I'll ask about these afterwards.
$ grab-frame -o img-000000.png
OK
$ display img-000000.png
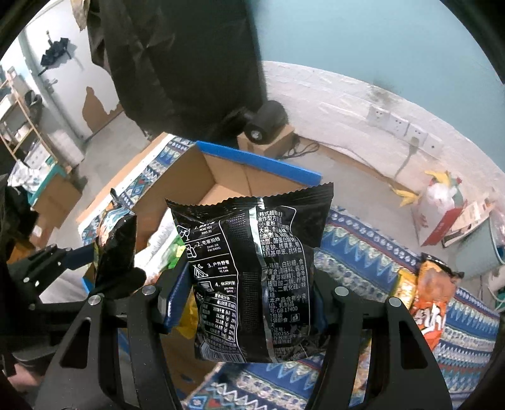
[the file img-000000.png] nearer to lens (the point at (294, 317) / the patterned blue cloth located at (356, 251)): point at (294, 317)
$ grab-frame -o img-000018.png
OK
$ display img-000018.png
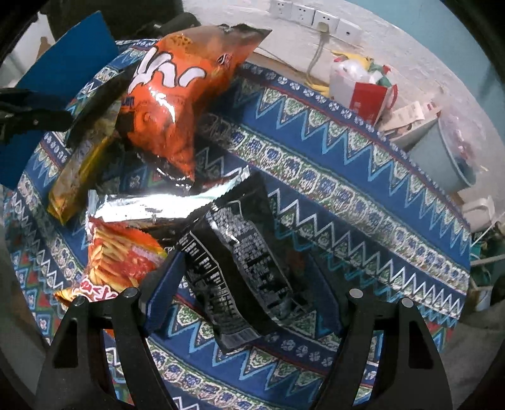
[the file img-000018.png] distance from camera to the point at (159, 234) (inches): 5.4
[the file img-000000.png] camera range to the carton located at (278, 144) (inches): 34.1
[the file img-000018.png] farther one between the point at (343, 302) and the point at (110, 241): point at (110, 241)
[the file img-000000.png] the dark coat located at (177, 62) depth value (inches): 18.9
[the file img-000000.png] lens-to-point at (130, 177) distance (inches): 18.9
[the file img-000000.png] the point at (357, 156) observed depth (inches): 30.9
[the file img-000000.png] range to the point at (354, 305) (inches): 2.4
